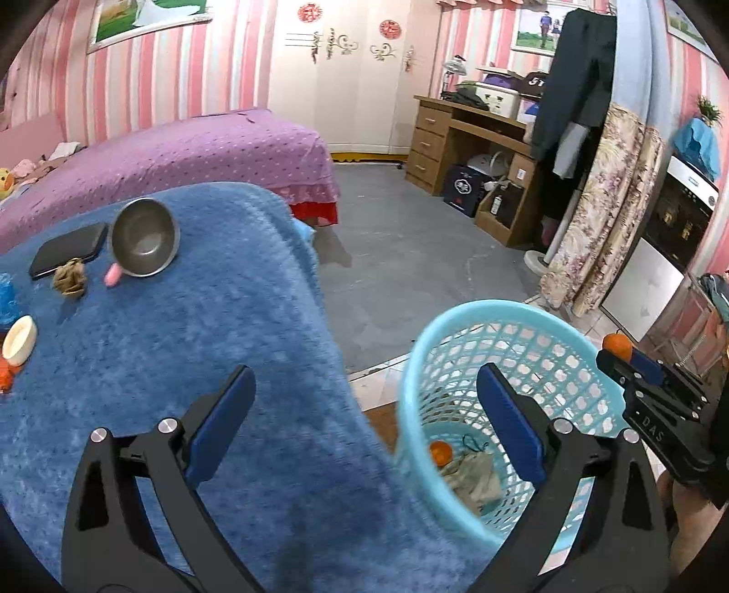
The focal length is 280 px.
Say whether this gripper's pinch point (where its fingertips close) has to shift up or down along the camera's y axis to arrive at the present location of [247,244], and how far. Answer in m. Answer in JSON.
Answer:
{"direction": "up", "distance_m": 0.085}

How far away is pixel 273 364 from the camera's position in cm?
18.3

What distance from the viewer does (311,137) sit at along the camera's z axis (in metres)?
0.931

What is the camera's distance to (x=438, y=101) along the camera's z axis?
162.3 centimetres

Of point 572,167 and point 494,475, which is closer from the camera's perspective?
point 494,475

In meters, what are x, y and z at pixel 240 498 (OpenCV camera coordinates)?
(-0.068, 0.115, 0.113)

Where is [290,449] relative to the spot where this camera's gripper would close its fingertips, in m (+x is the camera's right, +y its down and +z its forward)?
(-0.042, 0.057, 0.010)

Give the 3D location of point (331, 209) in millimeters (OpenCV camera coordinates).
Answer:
(-131, -324, 1089)

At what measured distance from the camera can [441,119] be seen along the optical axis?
1690 millimetres

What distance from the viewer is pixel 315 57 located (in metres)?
1.672

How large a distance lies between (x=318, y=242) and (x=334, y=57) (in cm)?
177.4

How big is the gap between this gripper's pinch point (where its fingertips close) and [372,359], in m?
0.709

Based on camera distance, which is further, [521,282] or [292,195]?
[521,282]

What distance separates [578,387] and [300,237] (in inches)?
17.56

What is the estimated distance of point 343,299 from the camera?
1002mm

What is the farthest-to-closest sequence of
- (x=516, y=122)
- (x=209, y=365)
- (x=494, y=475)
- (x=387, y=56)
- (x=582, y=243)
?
(x=387, y=56) → (x=516, y=122) → (x=582, y=243) → (x=494, y=475) → (x=209, y=365)

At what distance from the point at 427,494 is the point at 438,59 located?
125.09 inches

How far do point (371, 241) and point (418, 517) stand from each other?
4.191ft

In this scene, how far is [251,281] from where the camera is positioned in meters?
0.242

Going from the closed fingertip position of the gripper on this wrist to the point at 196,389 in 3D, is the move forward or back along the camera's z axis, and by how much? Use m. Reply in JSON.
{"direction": "forward", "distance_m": 0.024}

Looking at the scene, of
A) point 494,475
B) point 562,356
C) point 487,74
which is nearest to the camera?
point 562,356

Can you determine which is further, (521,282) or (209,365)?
(521,282)

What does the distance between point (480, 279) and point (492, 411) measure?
1.233 metres

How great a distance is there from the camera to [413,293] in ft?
3.543

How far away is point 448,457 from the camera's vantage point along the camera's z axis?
345 millimetres

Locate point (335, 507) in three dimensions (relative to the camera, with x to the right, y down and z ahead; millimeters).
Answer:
(-16, 118, 120)

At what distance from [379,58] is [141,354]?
274.1cm
